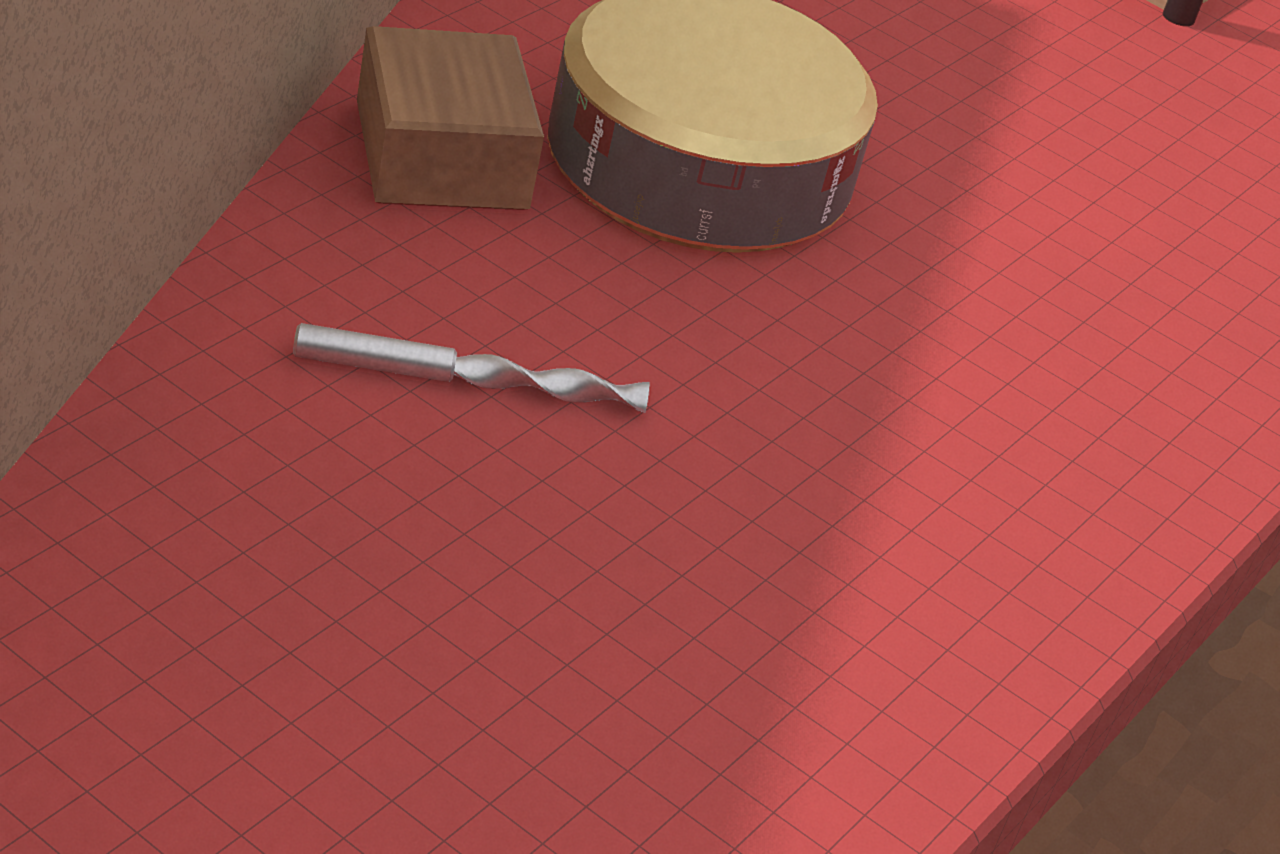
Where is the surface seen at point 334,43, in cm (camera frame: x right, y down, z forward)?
(-8.2, -10.3, 63.2)

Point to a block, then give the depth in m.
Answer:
(448,119), 0.592 m

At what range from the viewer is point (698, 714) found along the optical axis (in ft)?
1.59

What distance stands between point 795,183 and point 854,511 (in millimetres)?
100

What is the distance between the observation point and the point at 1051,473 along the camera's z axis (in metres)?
0.57

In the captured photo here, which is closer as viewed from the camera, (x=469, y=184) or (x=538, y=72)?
(x=469, y=184)

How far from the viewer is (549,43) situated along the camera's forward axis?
68.0 cm

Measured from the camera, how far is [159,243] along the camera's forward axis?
548 millimetres

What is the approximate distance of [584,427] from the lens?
55.0 centimetres

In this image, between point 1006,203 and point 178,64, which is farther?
point 1006,203

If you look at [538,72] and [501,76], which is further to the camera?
[538,72]

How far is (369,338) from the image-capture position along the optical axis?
1.795 ft

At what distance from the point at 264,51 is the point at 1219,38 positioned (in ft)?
1.11

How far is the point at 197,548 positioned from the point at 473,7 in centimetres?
24.6

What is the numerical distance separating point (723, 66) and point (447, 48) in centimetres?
7.3

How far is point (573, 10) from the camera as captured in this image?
0.70 m

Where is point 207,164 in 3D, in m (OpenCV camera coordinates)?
(-0.104, -0.063, 0.563)

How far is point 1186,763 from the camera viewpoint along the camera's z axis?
1515 mm
